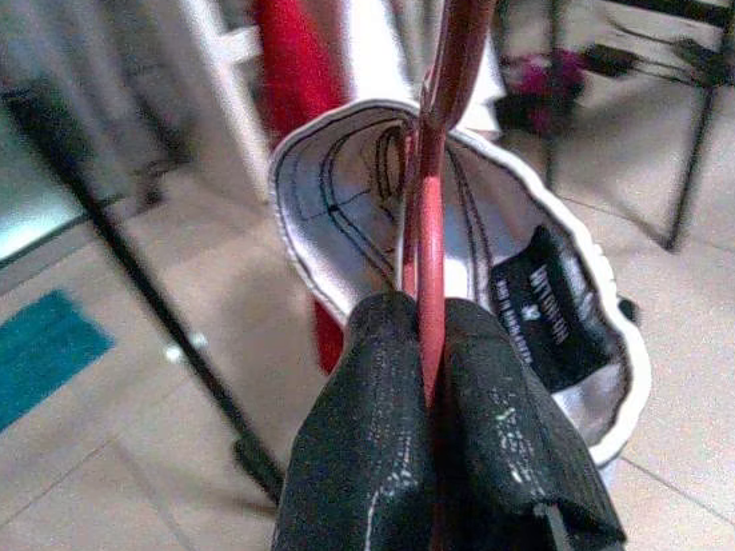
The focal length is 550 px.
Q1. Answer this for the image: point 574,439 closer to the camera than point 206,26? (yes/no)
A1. Yes.

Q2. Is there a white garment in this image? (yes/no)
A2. Yes.

